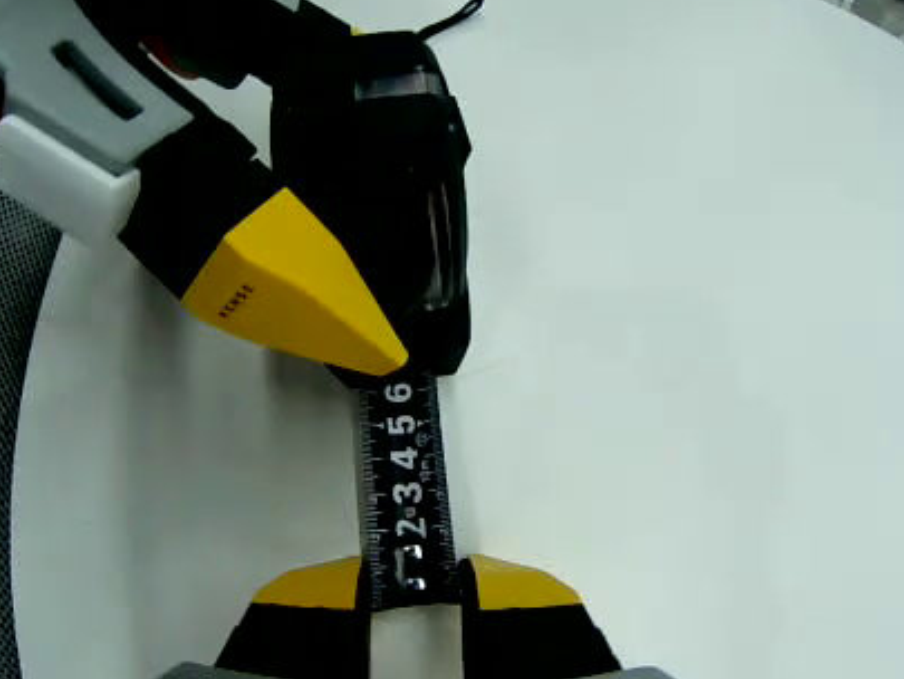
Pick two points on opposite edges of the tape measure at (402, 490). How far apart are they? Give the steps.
True size ≈ 2.4 cm
Opposite edges: (359, 496), (445, 486)
Size in the image = √((445 − 359)² + (496 − 486)²) = 87 px
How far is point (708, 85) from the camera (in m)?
0.214
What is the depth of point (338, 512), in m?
0.133
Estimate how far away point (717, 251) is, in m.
0.163
